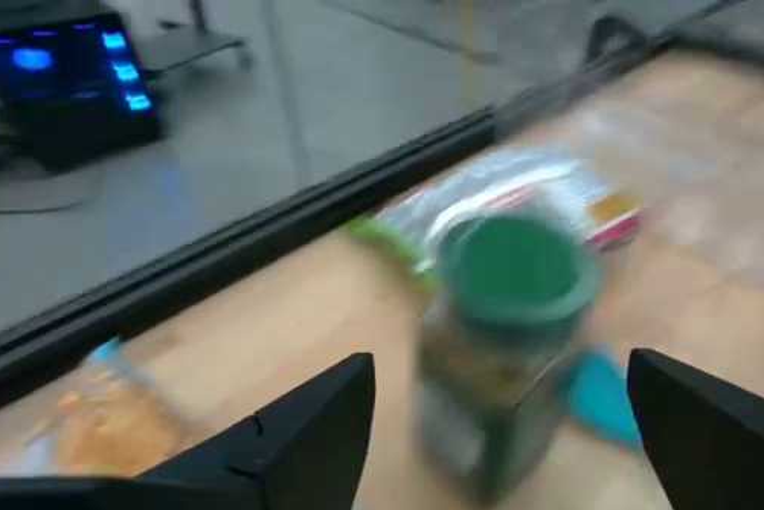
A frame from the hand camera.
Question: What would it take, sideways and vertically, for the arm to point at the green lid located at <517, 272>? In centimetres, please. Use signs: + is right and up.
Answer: (0.7, 1.3)

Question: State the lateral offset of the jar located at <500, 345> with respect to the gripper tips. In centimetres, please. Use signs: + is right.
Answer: 0.2

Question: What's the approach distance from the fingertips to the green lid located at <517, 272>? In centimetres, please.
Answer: 2.6

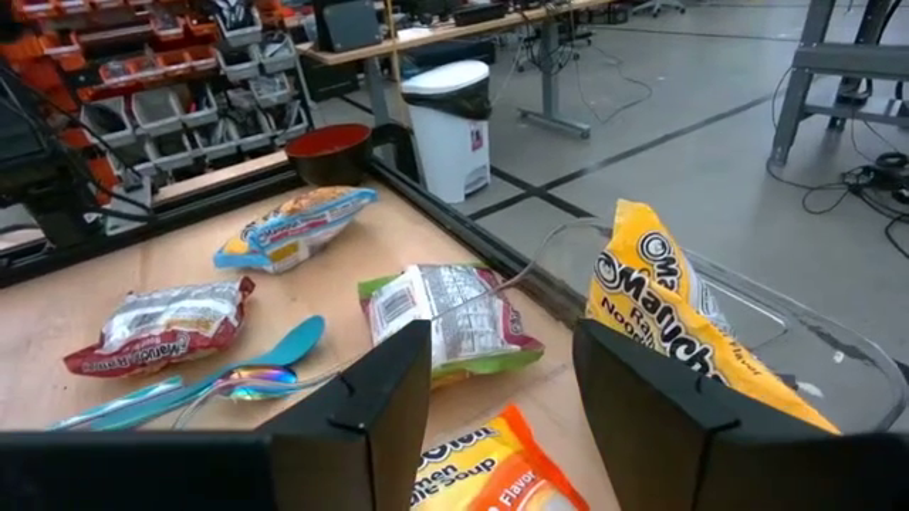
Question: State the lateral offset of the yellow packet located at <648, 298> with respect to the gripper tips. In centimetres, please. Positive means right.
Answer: 7.5

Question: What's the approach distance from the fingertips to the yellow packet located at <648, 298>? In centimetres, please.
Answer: 9.0

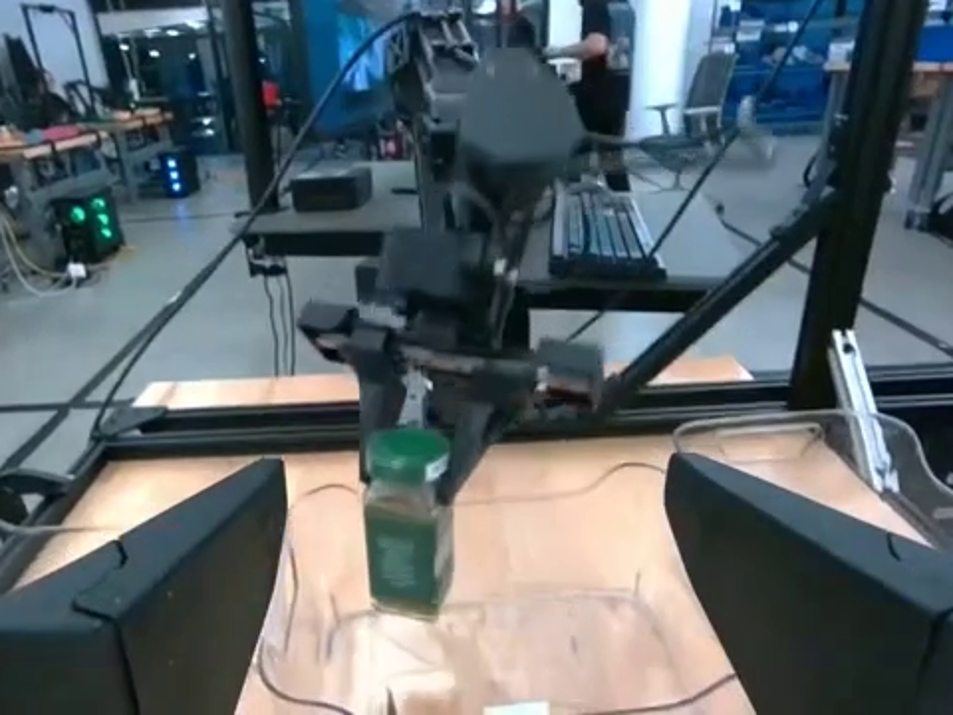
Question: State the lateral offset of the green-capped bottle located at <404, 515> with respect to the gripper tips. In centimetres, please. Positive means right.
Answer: -1.5

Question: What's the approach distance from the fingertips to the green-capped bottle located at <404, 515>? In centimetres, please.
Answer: 19.1

